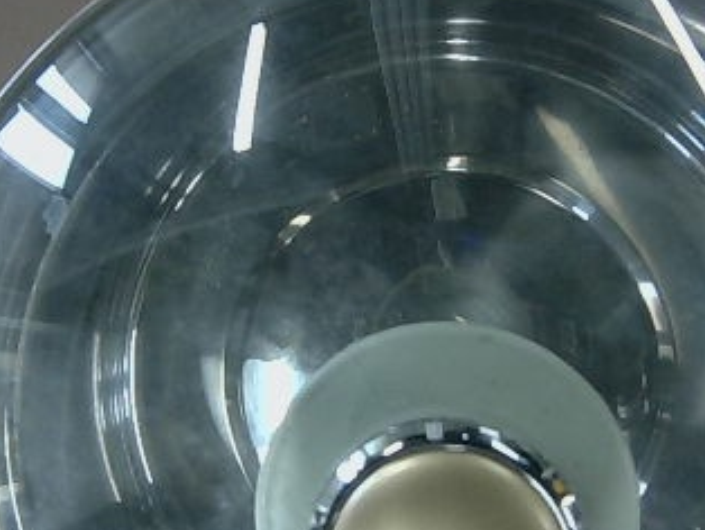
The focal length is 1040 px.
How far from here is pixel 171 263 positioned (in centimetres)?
28.8

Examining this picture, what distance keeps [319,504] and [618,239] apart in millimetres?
155

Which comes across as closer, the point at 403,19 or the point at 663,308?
the point at 403,19

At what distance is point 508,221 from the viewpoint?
30.0 centimetres

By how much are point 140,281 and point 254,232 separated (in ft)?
0.117

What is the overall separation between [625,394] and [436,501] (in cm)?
15.6

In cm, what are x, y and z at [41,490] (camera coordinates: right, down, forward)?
(-7.6, 5.5, 25.9)

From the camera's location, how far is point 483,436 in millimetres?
163

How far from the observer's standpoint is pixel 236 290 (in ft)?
0.994

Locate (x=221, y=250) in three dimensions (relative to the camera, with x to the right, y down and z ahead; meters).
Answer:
(-0.037, -0.004, 0.295)

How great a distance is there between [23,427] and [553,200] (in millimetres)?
153

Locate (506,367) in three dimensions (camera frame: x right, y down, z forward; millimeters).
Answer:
(27, 18, 182)

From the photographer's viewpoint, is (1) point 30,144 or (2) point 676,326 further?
(2) point 676,326

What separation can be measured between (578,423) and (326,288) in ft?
0.455

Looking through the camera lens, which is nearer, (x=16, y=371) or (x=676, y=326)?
(x=16, y=371)

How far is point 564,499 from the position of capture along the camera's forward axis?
0.161 m

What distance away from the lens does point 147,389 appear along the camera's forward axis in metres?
0.290

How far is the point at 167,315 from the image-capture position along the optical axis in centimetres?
29.2

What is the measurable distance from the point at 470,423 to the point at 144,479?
14.9 cm

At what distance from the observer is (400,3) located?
0.240m

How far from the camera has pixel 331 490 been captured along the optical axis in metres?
0.168
